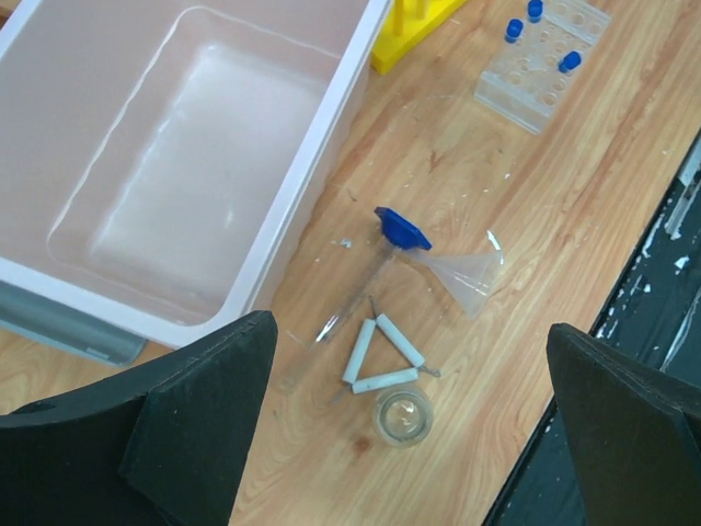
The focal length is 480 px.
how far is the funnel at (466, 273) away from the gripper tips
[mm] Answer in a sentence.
Measured at the fingertips, my distance to the funnel at (466, 273) is 281mm.
